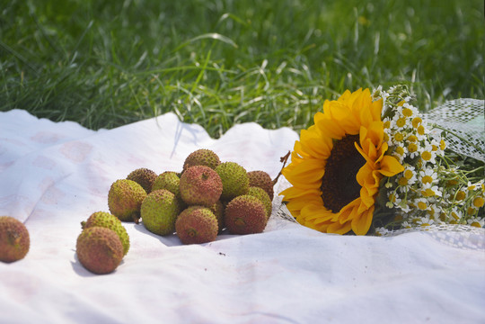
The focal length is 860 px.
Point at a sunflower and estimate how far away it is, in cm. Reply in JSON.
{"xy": [339, 166], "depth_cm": 67.3}
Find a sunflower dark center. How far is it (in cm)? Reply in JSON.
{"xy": [341, 174], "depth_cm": 67.3}
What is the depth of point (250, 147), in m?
0.821
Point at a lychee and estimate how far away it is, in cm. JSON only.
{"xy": [99, 249], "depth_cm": 56.1}
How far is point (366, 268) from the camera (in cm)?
58.3
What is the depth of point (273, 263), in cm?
58.7
